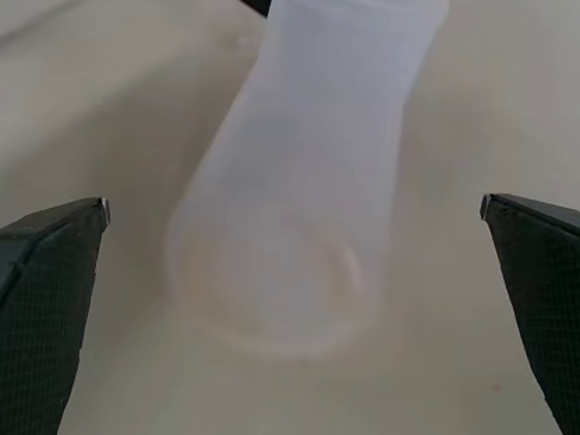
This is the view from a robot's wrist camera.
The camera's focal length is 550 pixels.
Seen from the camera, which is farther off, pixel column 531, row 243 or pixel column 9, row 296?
Pixel column 531, row 243.
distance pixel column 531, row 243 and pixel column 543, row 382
The distance is about 22 mm.
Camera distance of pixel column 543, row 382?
Approximately 87 mm.
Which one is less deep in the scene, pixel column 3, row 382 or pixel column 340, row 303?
Going with pixel column 3, row 382.
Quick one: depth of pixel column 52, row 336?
76 mm or so.
